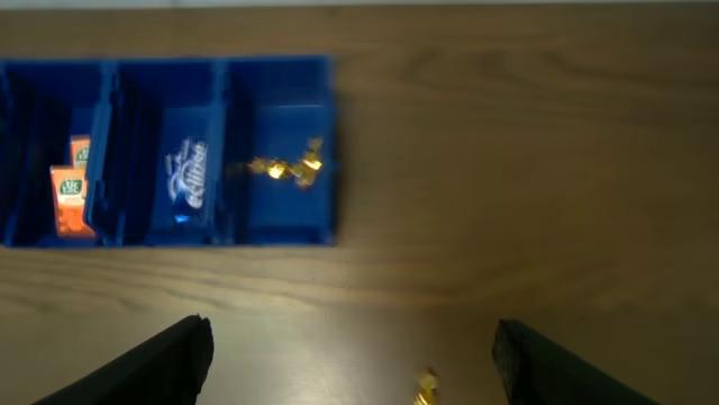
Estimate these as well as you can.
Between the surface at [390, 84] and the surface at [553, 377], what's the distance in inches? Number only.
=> 14.6
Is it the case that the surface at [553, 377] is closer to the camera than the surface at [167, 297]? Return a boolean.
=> True
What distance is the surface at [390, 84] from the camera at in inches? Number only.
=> 15.9
